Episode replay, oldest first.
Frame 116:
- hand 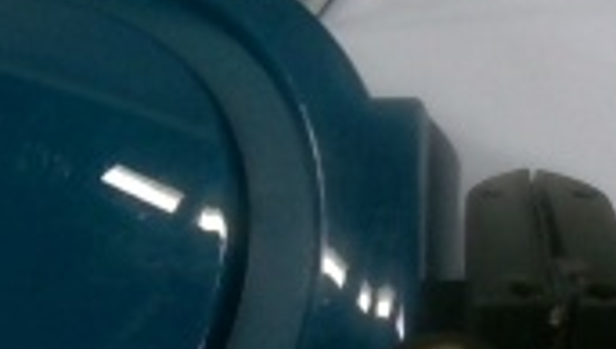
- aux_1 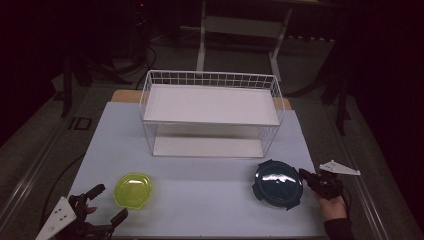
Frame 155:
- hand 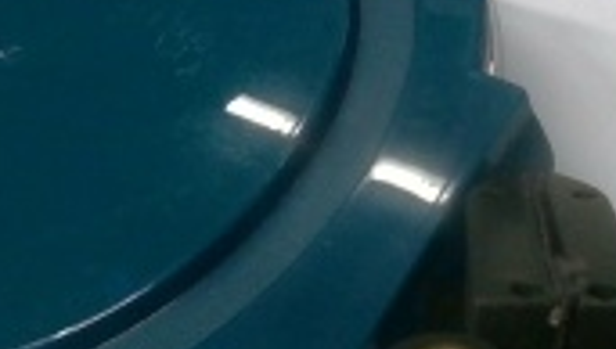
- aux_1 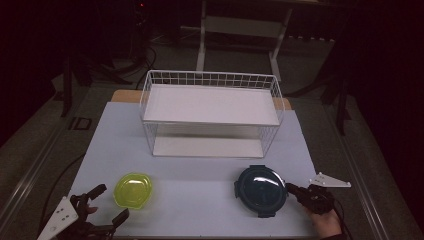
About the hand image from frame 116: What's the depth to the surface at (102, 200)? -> 4.1 inches
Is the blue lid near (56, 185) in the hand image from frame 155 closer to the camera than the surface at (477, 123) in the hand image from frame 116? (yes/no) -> yes
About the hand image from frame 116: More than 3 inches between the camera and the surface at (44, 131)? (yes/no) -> yes
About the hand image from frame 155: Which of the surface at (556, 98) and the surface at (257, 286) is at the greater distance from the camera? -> the surface at (556, 98)
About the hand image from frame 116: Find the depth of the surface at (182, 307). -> 3.7 inches
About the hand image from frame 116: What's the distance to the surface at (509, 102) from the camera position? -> 7.7 inches
